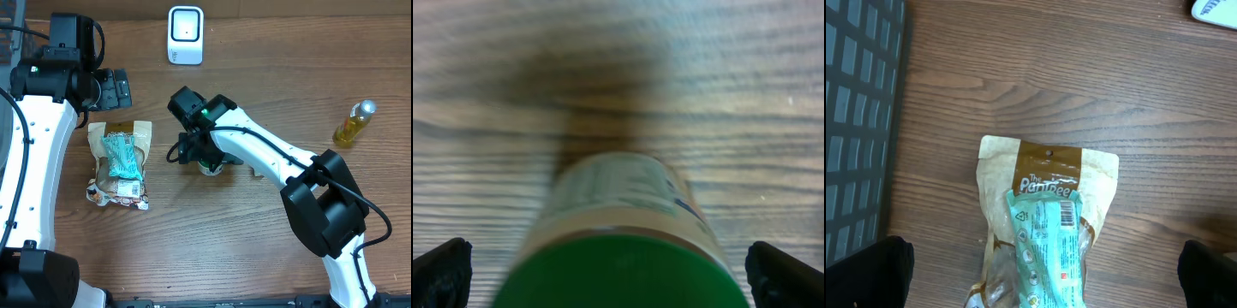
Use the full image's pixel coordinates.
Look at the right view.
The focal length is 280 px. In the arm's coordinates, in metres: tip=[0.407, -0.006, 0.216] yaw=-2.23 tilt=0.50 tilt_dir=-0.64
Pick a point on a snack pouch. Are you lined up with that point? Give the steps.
Snack pouch: pixel (1046, 197)
Spot straight below the gripper: (1043, 196)
Gap right in the image: about 0.003 m
Gap up in the image: about -0.001 m
Image right, in the arm's axes = (cos(yaw), sin(yaw)) = (cos(-2.23), sin(-2.23)) = (-0.612, -0.790)
Image up, in the arm's axes = (-sin(yaw), cos(yaw)) = (0.790, -0.612)
Move = gap right * image right + gap up * image up = 0.003 * (-0.612, -0.790) + (-0.001) * (0.790, -0.612) = (-0.003, -0.002) m
Goal = tip + move = (0.407, -0.006) + (-0.003, -0.002) = (0.404, -0.008) m
Distance to move = sqrt((-0.003)^2 + (-0.002)^2) = 0.004 m
Lined up (within 0.02 m)? 0.004 < 0.02, so yes
